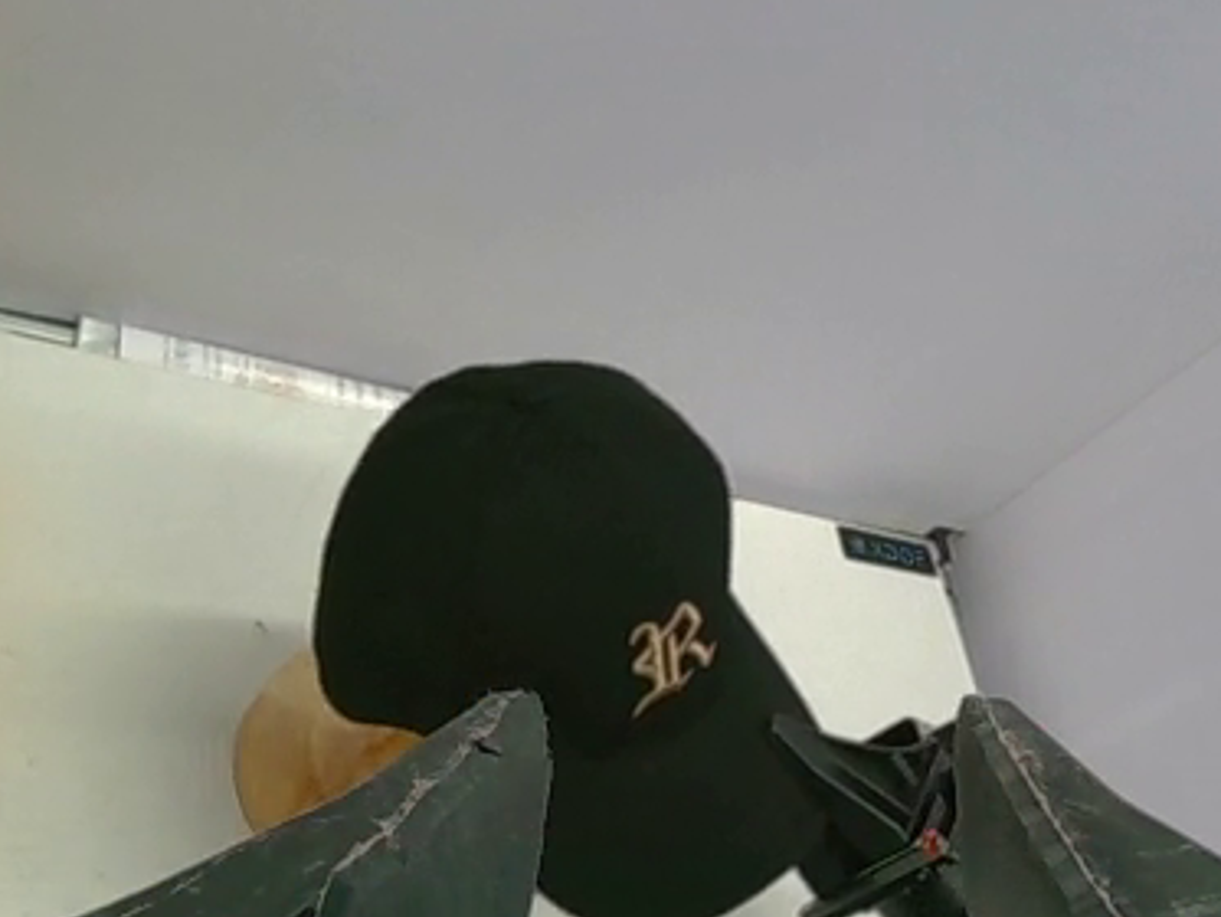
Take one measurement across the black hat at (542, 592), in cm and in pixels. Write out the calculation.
Physical size ≈ 24.8 cm
Edges: (375, 443), (817, 837)
Size in pixels = √((817 − 375)² + (837 − 443)²) = 592 px
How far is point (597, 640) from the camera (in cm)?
49.2
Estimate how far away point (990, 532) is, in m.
1.18
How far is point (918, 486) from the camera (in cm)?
112.0
